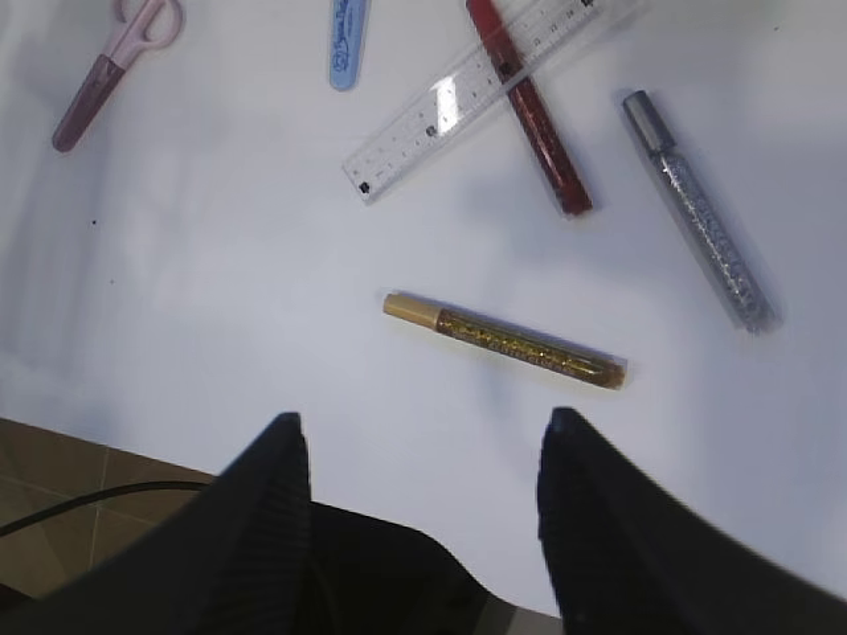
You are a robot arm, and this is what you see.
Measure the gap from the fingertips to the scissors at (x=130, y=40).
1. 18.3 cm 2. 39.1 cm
2
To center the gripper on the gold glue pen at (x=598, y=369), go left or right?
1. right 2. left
1
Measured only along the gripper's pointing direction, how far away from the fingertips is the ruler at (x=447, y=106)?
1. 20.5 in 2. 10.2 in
2
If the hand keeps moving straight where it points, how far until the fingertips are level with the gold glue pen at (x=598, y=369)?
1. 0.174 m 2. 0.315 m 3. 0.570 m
1
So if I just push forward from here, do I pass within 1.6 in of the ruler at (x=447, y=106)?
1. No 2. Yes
2
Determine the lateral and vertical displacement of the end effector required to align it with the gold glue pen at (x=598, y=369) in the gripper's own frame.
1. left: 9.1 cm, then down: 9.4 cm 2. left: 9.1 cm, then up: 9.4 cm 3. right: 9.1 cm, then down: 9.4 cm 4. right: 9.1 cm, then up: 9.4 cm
3
